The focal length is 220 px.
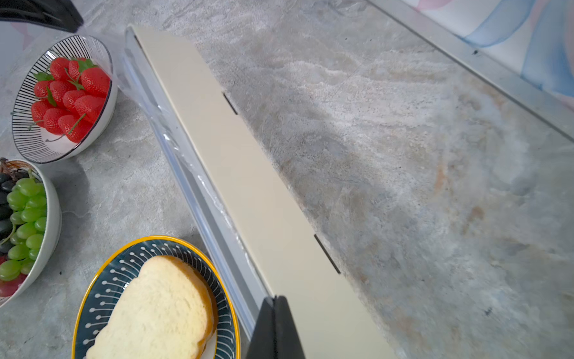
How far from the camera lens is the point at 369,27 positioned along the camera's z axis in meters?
0.289

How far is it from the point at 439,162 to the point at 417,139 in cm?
3.2

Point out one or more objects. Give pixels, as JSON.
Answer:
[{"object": "plastic wrap", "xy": [151, 114]}]

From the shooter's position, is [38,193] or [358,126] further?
[38,193]

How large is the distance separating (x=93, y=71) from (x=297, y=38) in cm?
30.4

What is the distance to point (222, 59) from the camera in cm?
32.2

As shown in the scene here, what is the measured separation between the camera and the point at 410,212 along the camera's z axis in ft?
0.783

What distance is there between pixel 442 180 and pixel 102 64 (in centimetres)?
48.5

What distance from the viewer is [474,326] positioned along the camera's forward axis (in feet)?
0.659

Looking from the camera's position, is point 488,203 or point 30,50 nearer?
point 488,203

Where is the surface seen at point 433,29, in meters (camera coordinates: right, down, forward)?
(0.184, -0.175, 0.282)

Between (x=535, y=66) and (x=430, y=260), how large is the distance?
8.80 inches

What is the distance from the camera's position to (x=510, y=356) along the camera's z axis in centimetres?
19.3

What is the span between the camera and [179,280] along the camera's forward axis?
8.66 inches

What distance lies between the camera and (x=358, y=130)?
265 mm

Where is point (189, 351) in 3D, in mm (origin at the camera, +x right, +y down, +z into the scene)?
(-95, 156, 204)

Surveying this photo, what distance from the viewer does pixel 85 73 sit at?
1.012 ft

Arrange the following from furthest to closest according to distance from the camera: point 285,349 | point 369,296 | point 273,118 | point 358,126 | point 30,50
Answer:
1. point 30,50
2. point 273,118
3. point 358,126
4. point 369,296
5. point 285,349
